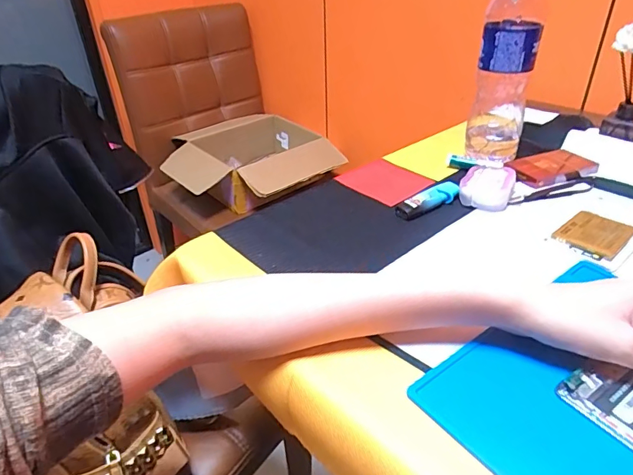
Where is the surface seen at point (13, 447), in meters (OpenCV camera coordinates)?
(-0.143, 0.099, 0.216)

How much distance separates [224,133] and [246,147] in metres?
0.078

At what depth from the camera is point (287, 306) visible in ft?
1.048

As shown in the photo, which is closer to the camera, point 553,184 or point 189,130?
point 553,184

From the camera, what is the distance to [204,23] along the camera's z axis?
4.159 ft

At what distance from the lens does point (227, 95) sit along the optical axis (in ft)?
4.395

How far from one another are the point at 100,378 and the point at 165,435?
290 millimetres

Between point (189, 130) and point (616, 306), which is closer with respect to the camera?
point (616, 306)

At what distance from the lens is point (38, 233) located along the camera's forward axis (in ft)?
2.201

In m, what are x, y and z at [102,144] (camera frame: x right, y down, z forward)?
(-0.388, -0.170, 0.831)

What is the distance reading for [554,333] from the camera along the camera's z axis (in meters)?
0.297

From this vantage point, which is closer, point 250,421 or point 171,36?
point 250,421

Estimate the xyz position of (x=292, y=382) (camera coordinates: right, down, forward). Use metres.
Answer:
(-0.017, 0.102, 0.322)

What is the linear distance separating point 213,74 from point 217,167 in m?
0.419

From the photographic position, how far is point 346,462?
297 mm

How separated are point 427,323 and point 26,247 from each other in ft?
1.963

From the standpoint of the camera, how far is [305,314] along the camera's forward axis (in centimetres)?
31.4

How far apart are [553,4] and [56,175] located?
32.39 inches

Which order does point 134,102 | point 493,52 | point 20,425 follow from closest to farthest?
point 20,425
point 493,52
point 134,102

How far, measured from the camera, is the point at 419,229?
0.472 metres

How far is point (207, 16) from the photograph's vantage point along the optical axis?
1.267m

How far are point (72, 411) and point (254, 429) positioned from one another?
436 millimetres

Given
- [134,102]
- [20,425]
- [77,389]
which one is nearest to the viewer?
[20,425]
